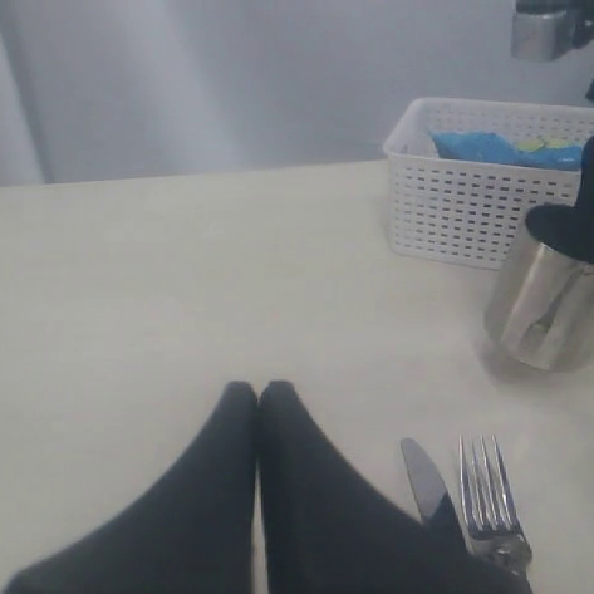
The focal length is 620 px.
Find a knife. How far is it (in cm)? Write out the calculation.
Pixel: (421, 475)
Edges: (416, 499), (446, 489)
Size in pixels = sqrt((446 - 416)^2 + (499 - 489)^2) = 32 px
Real size: about 1.6 cm
Distance from the camera = focal length * real size / size in pixels = 620 * 1.6 / 32 = 31.0 cm
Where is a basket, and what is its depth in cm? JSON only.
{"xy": [466, 190], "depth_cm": 45.8}
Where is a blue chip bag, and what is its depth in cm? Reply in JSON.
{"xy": [491, 148], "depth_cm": 50.0}
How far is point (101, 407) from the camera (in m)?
0.392
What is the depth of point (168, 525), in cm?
6.7
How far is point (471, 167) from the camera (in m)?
0.446
